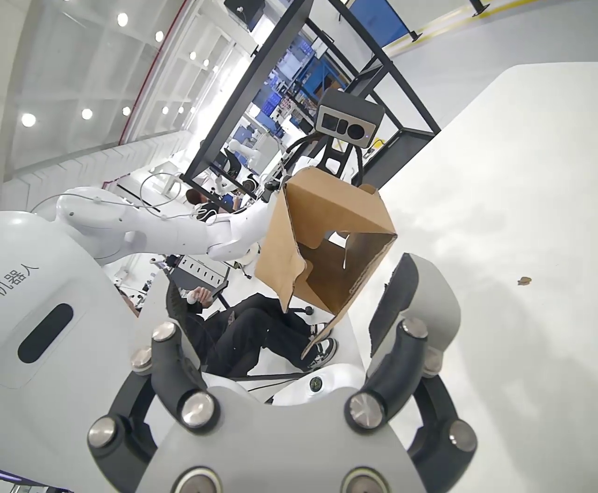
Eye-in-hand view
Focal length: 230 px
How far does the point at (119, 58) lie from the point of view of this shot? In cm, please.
344.5 centimetres

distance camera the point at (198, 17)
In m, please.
3.979 metres

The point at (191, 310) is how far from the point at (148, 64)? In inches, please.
210.7 inches

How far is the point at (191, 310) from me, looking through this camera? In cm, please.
100.3 centimetres

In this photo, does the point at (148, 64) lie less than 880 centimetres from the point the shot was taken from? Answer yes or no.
yes

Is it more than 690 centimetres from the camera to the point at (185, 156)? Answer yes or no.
no

